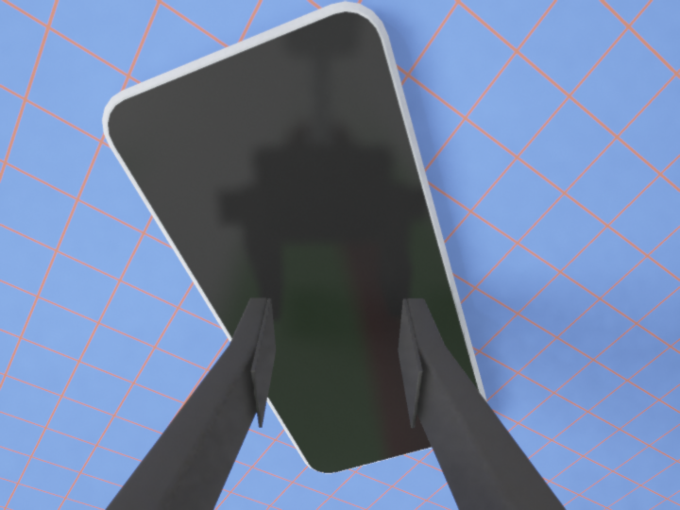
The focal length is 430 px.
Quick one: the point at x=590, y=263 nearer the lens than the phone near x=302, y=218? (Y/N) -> N
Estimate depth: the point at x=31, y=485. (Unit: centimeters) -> 18.6 cm
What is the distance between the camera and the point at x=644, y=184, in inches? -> 5.1 in
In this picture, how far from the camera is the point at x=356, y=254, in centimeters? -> 12.9 cm
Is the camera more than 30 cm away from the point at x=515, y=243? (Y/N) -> N
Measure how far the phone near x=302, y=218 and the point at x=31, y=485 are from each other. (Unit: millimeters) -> 176 mm
